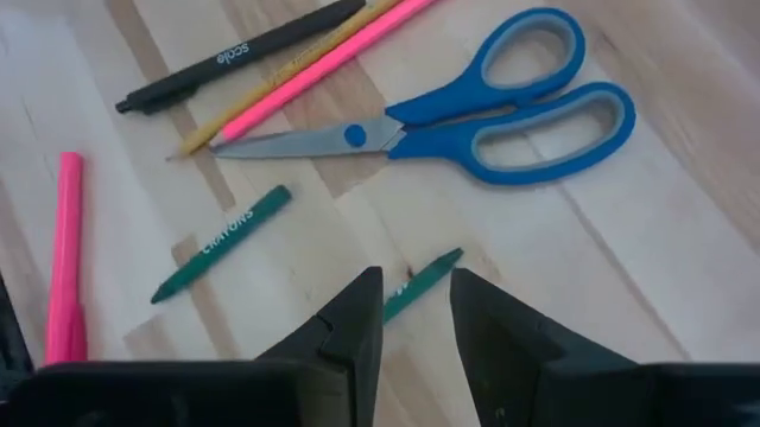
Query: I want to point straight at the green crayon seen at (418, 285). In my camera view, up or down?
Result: down
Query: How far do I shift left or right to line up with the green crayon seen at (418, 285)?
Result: 0.6 centimeters to the right
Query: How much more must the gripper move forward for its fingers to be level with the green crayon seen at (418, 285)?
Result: 5.3 centimeters
